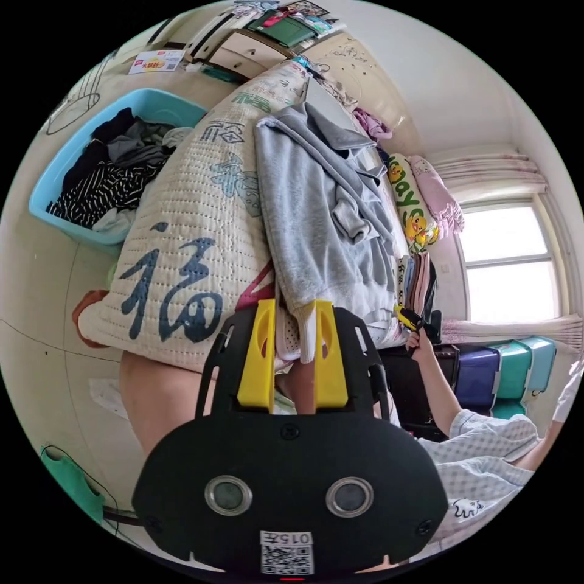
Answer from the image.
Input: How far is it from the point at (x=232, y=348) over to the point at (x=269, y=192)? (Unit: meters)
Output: 0.182 meters
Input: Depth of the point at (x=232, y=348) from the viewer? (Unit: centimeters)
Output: 8.1 centimeters
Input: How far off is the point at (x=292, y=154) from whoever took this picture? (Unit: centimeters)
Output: 22.7 centimeters
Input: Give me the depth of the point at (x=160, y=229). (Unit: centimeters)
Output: 12.1 centimeters
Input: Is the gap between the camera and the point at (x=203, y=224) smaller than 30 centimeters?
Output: Yes
